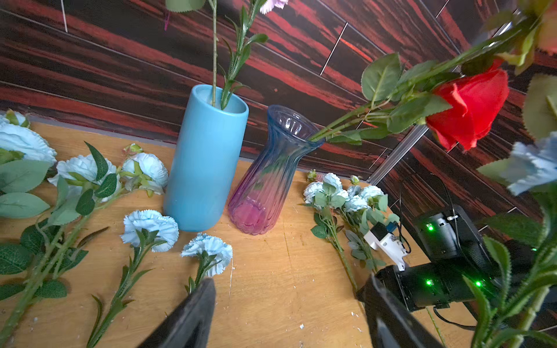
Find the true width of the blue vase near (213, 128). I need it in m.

I'd estimate 0.082 metres.

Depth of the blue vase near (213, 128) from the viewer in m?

Around 0.235 metres.

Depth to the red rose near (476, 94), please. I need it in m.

I'd estimate 0.161 metres.

